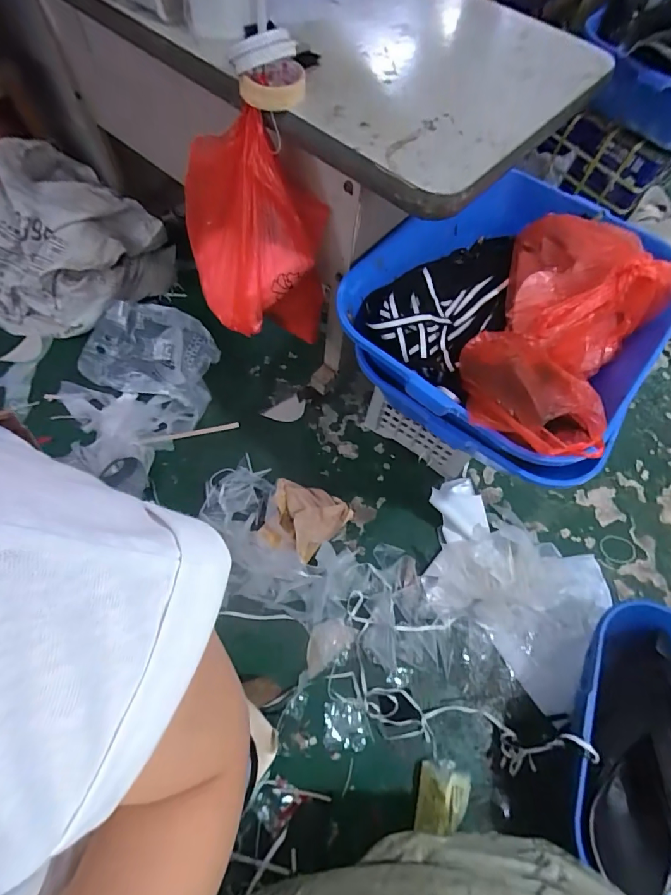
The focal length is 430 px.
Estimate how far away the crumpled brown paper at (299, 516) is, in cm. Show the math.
Edge pixels: (276, 481), (351, 519)
Actual size ≈ 21.2 cm
Size in the image = sqrt((351 - 276)^2 + (519 - 481)^2) = 84 px
Depth = focal length * actual size / size in the image = 430 * 21.2 / 84 = 108.5 cm
